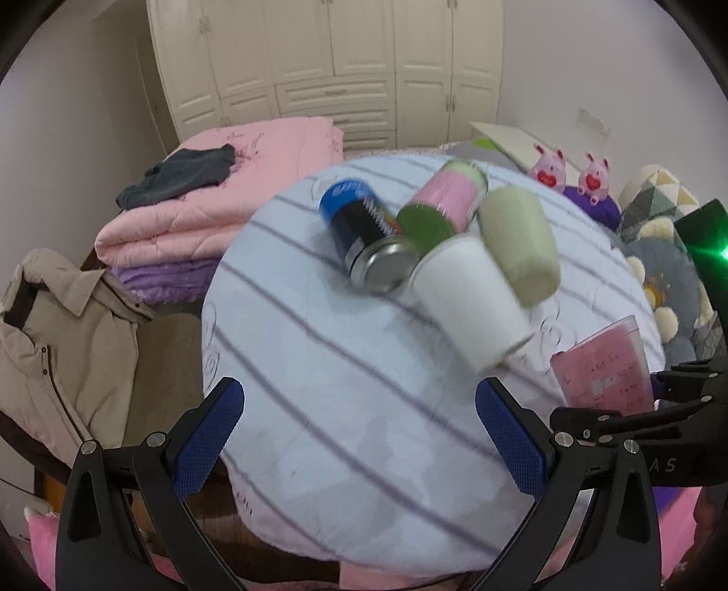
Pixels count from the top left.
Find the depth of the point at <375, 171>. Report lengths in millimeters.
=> 401 mm
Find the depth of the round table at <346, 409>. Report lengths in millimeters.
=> 184 mm
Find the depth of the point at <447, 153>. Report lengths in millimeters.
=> 1201 mm
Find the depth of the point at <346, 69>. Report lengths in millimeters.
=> 1349 mm
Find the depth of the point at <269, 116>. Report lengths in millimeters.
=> 1544 mm
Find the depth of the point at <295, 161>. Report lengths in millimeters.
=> 879 mm
